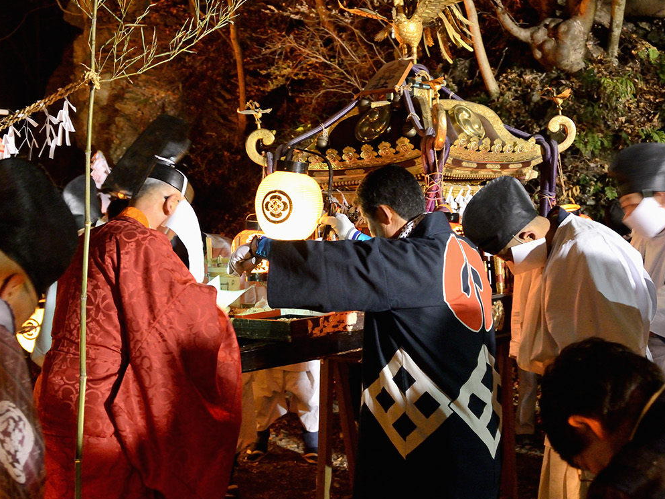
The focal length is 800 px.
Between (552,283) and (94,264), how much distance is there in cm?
210

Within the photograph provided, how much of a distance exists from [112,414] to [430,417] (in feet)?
4.08

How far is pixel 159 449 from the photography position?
313cm

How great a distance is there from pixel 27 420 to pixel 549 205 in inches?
248

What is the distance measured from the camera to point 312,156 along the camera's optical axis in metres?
7.64

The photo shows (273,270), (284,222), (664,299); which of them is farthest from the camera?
(284,222)

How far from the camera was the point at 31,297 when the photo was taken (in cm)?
171

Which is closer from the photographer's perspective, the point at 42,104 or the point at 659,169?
the point at 42,104

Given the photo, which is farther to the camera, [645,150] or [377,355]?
[645,150]

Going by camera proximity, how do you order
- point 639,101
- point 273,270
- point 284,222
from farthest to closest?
1. point 639,101
2. point 284,222
3. point 273,270

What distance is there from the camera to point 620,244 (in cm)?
378

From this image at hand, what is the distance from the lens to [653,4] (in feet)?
35.8

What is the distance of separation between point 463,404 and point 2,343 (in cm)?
212

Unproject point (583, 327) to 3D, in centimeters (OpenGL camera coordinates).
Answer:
(113, -35, -369)

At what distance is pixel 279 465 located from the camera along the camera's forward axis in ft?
22.1

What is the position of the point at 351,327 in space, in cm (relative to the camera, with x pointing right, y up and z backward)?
(11, -46, -466)

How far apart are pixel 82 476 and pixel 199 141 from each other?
1165 centimetres

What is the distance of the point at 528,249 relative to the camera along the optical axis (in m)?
4.35

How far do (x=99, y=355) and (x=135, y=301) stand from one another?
0.83ft

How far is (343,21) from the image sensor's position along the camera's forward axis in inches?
463

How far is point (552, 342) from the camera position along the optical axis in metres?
3.94

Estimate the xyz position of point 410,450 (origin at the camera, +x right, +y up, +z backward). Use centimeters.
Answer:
(30, -79, -317)

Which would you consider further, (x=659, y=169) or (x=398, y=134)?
(x=398, y=134)
